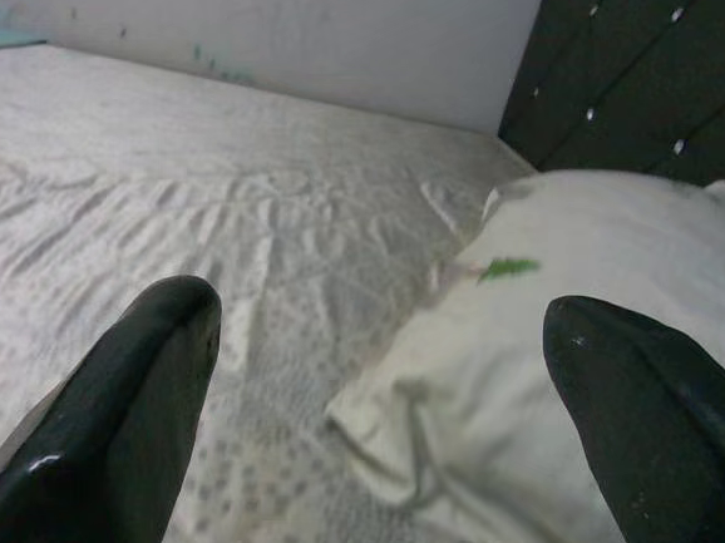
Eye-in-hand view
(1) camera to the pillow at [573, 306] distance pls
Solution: 0.099 m
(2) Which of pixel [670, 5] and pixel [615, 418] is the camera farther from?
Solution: pixel [670, 5]
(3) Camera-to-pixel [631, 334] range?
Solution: 0.081 m
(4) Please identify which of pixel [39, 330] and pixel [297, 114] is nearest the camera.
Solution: pixel [39, 330]
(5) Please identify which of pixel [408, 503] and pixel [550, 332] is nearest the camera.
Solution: pixel [550, 332]
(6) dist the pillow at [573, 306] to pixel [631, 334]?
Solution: 0.019 m
